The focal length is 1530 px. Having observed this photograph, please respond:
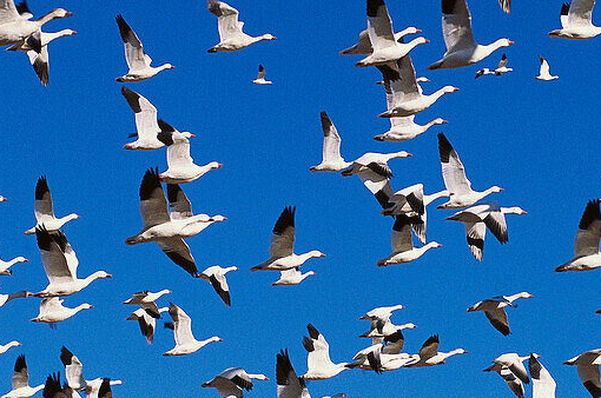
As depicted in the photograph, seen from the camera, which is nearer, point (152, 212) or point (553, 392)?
point (152, 212)

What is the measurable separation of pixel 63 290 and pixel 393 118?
6.61 meters

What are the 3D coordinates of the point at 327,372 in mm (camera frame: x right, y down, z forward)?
(513, 3362, 29630)

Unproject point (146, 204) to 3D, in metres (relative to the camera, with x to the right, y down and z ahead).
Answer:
(-2.52, 0.09, 25.39)

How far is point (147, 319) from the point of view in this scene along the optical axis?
31.8m

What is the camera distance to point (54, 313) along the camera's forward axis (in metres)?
29.1

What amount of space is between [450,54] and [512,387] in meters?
9.19

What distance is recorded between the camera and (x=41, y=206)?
94.4ft

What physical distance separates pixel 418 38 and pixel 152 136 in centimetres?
510

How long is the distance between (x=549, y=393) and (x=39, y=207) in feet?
35.5

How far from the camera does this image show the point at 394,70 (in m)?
25.2

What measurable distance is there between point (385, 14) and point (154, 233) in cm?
524

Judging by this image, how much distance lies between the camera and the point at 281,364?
28.6m

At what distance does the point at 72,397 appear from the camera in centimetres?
2623

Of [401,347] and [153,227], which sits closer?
[153,227]

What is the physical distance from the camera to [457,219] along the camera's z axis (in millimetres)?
28813

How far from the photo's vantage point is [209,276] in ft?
99.1

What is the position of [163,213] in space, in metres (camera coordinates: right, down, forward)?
(-2.26, 0.24, 25.47)

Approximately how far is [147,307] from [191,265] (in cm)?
528

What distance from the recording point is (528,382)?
101 feet

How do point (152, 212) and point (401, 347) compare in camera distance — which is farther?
point (401, 347)
